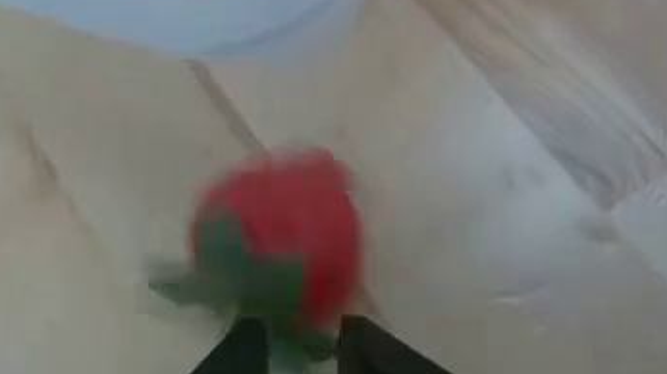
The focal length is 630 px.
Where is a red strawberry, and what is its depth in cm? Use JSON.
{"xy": [282, 240], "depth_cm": 11.8}
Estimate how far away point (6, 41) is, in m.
0.16
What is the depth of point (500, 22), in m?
0.12
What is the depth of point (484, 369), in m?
0.11
